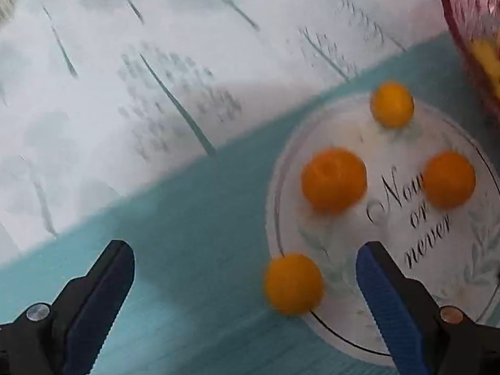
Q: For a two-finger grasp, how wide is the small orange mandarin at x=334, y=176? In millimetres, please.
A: 40 mm
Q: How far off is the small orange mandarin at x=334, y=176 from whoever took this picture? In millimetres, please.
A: 186 mm
